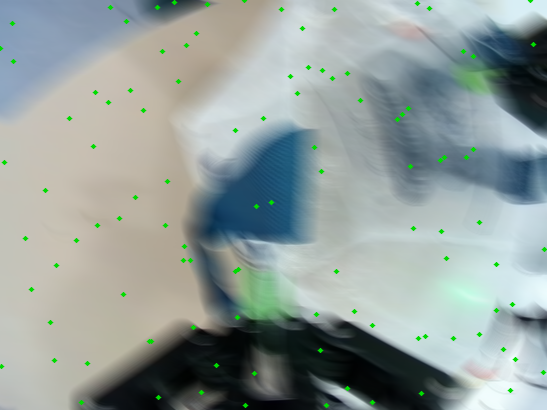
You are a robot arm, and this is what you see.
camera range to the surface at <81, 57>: 41.7 inches
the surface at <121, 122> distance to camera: 13.3 inches
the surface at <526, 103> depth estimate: 5.6 inches
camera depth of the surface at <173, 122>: 14.1 inches
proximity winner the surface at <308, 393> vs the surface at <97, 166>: the surface at <308, 393>
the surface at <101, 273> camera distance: 13.3 inches
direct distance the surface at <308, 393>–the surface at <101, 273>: 13.7 inches
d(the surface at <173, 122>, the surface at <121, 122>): 2.6 inches
